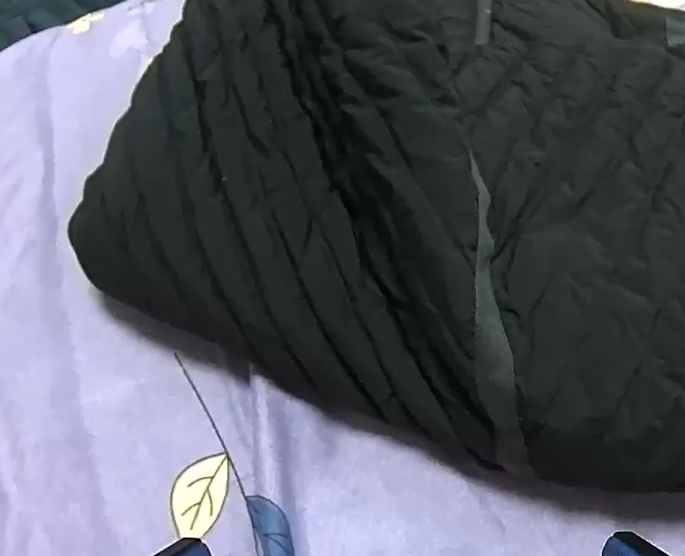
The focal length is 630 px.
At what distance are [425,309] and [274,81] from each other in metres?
0.166

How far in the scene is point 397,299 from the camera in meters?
0.289

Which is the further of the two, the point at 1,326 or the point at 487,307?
the point at 1,326

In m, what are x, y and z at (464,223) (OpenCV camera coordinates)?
(0.054, -0.025, 0.280)

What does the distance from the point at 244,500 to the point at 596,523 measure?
191mm

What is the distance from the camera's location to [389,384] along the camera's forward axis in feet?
0.918

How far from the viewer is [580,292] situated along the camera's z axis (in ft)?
0.932

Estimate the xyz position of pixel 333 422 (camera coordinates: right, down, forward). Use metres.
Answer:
(-0.005, 0.076, 0.327)

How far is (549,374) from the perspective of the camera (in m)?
0.264

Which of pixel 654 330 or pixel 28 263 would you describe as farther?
pixel 28 263

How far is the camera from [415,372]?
0.279 metres

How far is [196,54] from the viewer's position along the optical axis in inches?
14.66

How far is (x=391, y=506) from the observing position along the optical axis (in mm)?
311

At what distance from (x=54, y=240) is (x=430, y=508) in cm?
28.1

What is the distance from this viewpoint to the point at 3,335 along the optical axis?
0.343m

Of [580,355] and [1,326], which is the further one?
[1,326]

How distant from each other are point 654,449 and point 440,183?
15.4 centimetres

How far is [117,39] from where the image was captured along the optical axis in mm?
448

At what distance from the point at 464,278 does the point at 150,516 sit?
20.1cm

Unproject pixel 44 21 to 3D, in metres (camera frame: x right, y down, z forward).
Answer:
(-0.464, -0.415, 0.842)

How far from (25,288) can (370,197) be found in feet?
0.732
